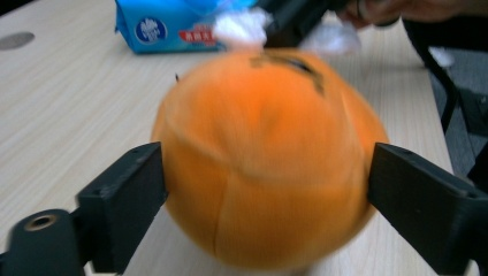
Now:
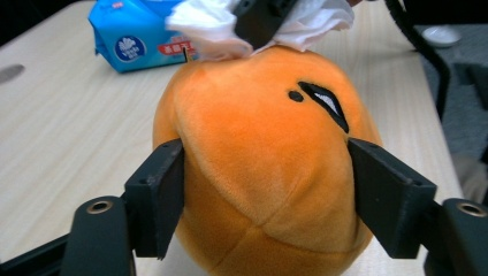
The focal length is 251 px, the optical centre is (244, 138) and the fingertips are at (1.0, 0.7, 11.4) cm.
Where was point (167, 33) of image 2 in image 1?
[191, 20]
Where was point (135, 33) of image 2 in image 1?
[159, 16]
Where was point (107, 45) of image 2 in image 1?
[128, 24]
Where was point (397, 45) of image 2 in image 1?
[408, 59]
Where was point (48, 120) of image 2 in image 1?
[61, 92]
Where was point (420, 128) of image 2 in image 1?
[426, 139]
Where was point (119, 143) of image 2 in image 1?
[134, 122]
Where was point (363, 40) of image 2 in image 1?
[376, 52]
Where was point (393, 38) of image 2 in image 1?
[404, 51]
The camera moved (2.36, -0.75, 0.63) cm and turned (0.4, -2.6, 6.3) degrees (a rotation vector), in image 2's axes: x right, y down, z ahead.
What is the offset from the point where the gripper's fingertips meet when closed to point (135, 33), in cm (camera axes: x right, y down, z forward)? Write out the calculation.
Same point in image 1: (159, 16)
Lens distortion: small
With the camera's turn undone = (159, 16) rotated by (-0.4, 2.6, -6.3) degrees = (159, 29)
Disparity in x = 159 - 135 = 24 px
Pixels from centre = 159 - 244 = -85 px
Depth = (focal length · move right - pixels from centre · move ahead) / disparity = (251 · 2.36 - (-85) · 0.63) / 24 = (592.36 - (-53.55)) / 24 = 645.91 / 24 = 26.9 cm
Right of the camera = (x - centre x) · depth / focal length = (135 - 244) · 26.9 / 251 = -11.7 cm
Down from the camera = (y - centre y) · depth / focal length = (33 - 138) · 26.9 / 251 = -11.3 cm
Offset = (right, down, depth) - fingertips = (-11.7, -11.3, 26.9) - (1.0, 0.7, 11.4) = (-12.7, -12.0, 15.5) cm
Would closing now pinch that exact spot? no
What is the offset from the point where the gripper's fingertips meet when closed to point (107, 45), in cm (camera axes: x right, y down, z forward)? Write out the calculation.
Same point in image 1: (128, 24)
Lens distortion: small
With the camera's turn undone = (128, 24) rotated by (-0.4, 2.6, -6.3) degrees = (131, 41)
Disparity in x = 131 - 107 = 24 px
Pixels from centre = 131 - 244 = -113 px
Depth = (focal length · move right - pixels from centre · move ahead) / disparity = (251 · 2.36 - (-113) · 0.63) / 24 = (592.36 - (-71.19)) / 24 = 663.55 / 24 = 27.6 cm
Right of the camera ≈ -15.2 cm
Down from the camera ≈ -10.3 cm
Offset = (right, down, depth) - fingertips = (-15.2, -10.3, 27.6) - (1.0, 0.7, 11.4) = (-16.2, -11.0, 16.2) cm
Would closing now pinch that exact spot? no
